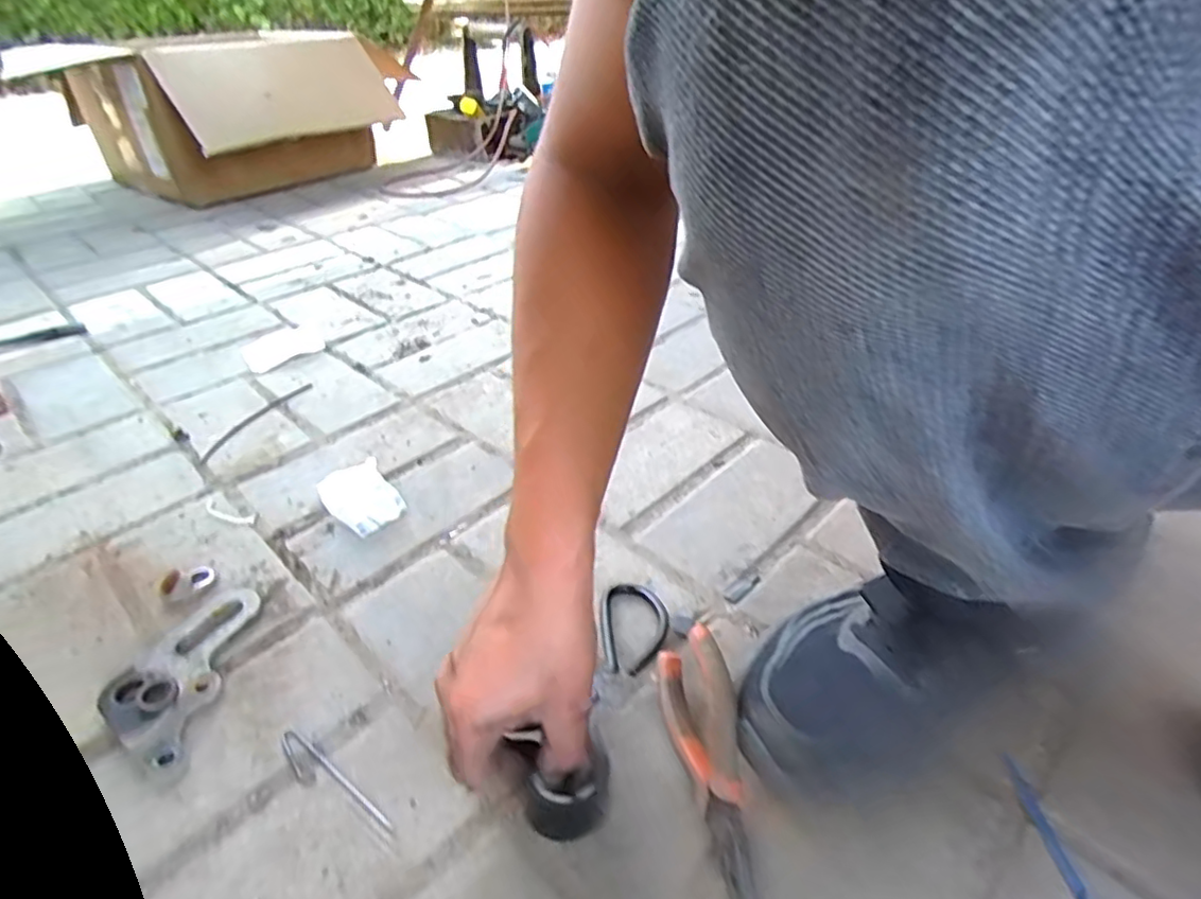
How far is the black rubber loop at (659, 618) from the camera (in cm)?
44.0
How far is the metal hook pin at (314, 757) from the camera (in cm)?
37.3
